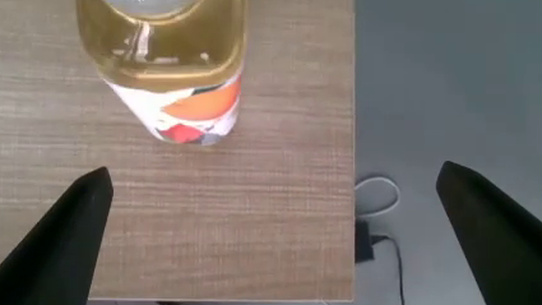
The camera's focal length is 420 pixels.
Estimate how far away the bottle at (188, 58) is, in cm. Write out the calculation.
Actual size ≈ 5.5 cm
Endpoints: (92, 58), (242, 58)
Apparent size = 242 - 92 = 150 px
Depth = focal length × actual size / apparent size = 420 × 5.5 / 150 = 15.4 cm
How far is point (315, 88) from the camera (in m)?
0.30
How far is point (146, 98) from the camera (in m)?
0.17
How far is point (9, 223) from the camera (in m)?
0.28
